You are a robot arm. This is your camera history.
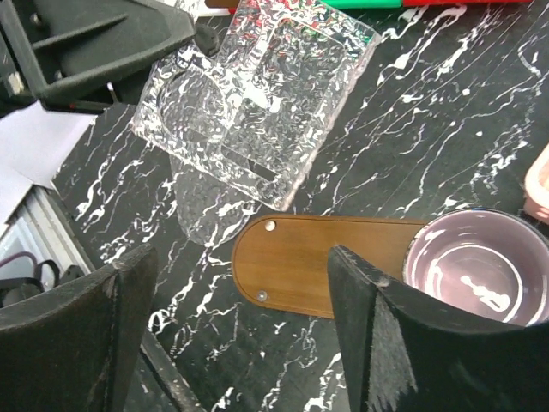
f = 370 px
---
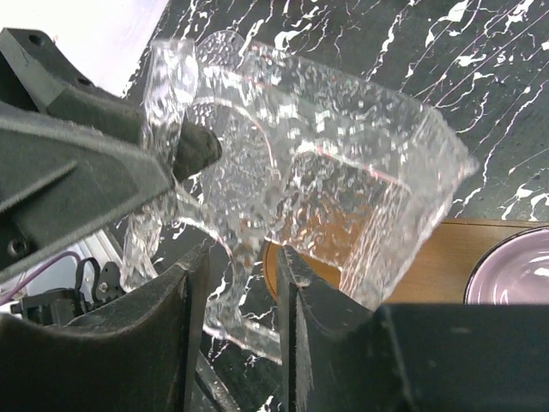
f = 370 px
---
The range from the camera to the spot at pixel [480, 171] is 31.2 centimetres.
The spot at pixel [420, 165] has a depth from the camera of 10.6 centimetres.
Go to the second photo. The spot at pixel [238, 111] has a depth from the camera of 11.3 centimetres.
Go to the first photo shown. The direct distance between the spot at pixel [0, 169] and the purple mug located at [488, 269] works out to 71.7 centimetres.
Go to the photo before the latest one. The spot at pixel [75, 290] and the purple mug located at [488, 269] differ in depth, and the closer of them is the spot at pixel [75, 290].
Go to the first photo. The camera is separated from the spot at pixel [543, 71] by 36.1 centimetres.
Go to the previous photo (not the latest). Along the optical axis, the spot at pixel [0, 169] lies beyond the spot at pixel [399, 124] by 20.2 centimetres.
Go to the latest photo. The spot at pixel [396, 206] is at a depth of 11.4 centimetres.
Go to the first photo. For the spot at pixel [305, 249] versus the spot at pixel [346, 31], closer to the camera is the spot at pixel [346, 31].
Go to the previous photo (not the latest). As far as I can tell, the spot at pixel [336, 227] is 37.9 centimetres from the camera.
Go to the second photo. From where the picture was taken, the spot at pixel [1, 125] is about 12.1 centimetres away.
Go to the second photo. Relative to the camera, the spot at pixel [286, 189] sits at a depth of 11.8 centimetres.
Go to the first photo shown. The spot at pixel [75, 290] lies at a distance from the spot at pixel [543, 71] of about 43.4 centimetres.
